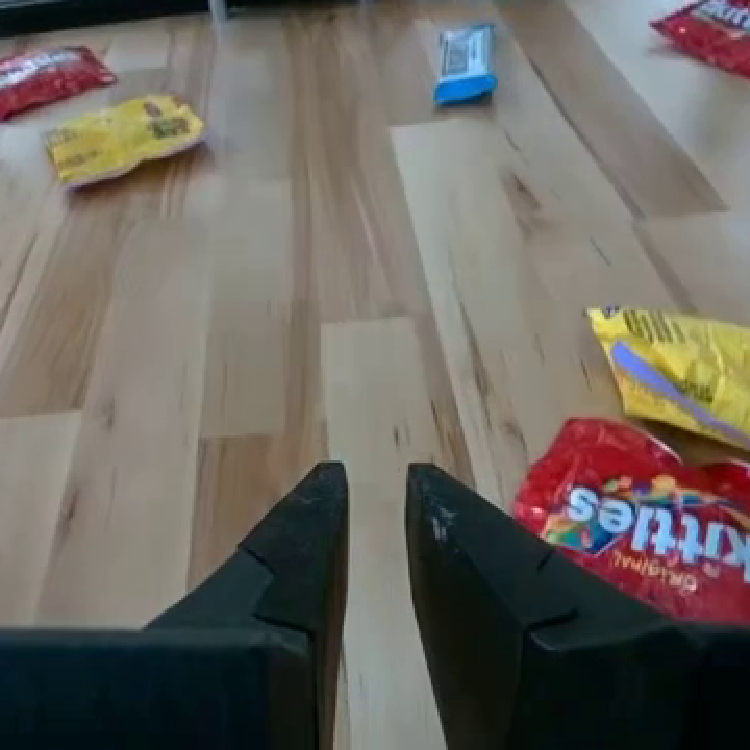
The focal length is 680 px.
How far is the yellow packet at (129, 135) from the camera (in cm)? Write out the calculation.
Actual size ~ 8.1 cm
Edge pixels: (53, 161), (195, 114)
Size in pixels = sqrt((195 - 53)**2 + (161 - 114)**2) = 150 px
Depth = focal length * actual size / size in pixels = 680 * 8.1 / 150 = 36.7 cm
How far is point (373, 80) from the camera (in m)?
0.393
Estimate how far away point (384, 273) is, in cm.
27.8
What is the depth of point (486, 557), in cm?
7.3
